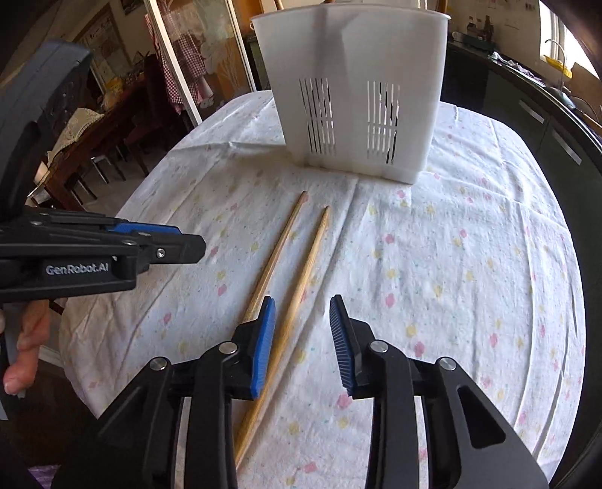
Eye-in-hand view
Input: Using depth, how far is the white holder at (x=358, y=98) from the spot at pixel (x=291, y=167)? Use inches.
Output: About 4.1 inches.
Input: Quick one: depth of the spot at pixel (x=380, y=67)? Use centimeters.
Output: About 11.4 centimeters.
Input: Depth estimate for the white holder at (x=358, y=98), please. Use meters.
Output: About 0.143 meters.
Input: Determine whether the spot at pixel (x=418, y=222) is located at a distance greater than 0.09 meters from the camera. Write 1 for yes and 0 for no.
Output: 1
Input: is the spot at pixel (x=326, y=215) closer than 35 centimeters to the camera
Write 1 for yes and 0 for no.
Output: 1
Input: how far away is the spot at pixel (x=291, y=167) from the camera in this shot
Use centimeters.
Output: About 22.9 centimeters.
